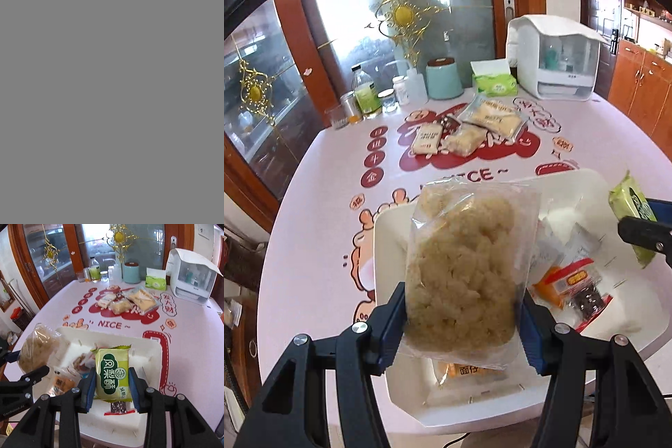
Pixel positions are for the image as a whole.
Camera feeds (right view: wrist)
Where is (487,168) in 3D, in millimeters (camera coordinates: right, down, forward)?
(75, -106, 389)

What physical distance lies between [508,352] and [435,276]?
5.5cm

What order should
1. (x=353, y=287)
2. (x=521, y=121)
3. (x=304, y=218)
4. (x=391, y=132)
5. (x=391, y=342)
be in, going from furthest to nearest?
(x=391, y=132) → (x=521, y=121) → (x=304, y=218) → (x=353, y=287) → (x=391, y=342)

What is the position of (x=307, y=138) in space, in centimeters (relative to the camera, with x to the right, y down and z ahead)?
(-130.5, -80.6, 153.1)

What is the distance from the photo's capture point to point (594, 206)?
26.1 cm

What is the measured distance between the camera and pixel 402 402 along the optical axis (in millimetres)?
146

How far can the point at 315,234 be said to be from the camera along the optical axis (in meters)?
0.368

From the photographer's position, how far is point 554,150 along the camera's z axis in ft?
1.310

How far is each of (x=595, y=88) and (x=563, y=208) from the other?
3.150 meters

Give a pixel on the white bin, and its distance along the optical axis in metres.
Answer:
[387,241], 0.260 metres

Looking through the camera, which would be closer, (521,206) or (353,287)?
(521,206)

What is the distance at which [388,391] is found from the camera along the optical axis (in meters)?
0.139

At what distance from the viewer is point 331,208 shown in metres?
0.398

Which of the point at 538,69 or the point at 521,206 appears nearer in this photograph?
the point at 521,206

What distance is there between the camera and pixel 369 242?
0.336m

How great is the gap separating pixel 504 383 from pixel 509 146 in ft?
1.394

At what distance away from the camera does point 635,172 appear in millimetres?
341

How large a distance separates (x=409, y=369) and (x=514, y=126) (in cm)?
48.8
